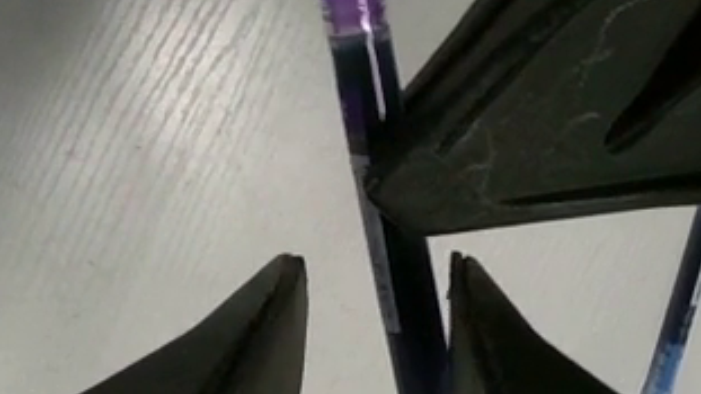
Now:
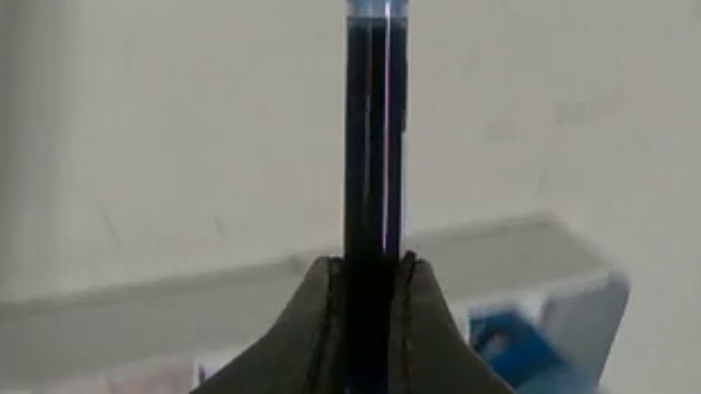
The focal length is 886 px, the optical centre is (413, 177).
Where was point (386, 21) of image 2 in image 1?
moved
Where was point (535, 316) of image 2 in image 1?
out of view
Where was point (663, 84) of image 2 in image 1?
out of view
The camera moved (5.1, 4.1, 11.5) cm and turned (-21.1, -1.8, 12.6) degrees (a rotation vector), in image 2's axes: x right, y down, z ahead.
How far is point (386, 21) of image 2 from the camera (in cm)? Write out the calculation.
Same point in image 1: it moved, so can't triangulate
Depth by eye ≈ 12.7 cm
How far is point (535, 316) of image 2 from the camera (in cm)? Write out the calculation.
Same point in image 1: out of view, so can't triangulate
Depth by eye ≈ 41.4 cm
